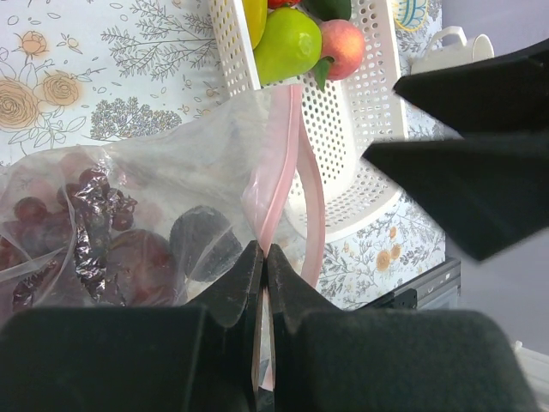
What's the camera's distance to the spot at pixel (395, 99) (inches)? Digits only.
17.8
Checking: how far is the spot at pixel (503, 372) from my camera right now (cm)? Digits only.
3.0
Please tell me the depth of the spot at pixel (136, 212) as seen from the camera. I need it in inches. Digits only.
12.8
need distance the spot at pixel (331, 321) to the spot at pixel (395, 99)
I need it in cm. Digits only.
47.8
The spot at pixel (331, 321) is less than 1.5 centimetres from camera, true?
No
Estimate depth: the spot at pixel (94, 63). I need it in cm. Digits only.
30.6
